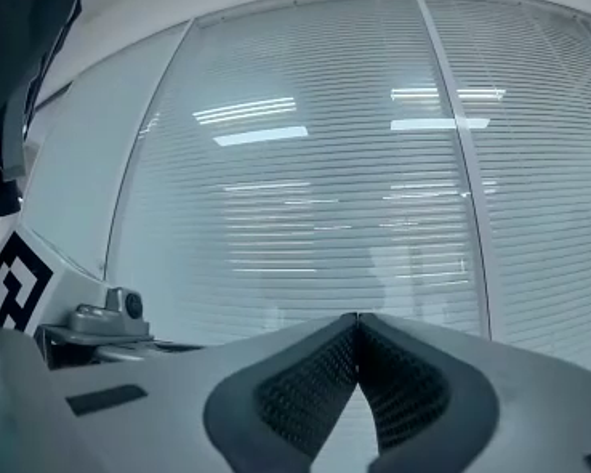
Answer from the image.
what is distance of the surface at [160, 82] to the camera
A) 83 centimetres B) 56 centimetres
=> A
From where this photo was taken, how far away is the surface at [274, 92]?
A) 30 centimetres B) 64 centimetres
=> B
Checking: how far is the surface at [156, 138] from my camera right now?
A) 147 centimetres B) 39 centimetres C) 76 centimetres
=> C
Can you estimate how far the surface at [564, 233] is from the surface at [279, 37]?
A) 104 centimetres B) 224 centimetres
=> A
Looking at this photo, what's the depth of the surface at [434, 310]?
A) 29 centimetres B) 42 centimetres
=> B
